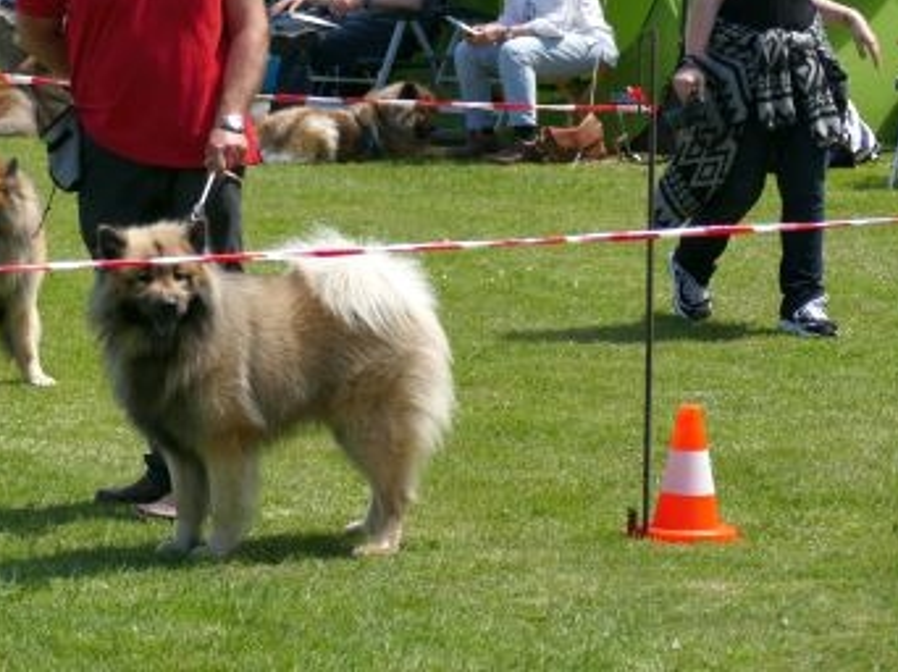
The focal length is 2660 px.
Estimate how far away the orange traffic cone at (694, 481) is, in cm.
636.3
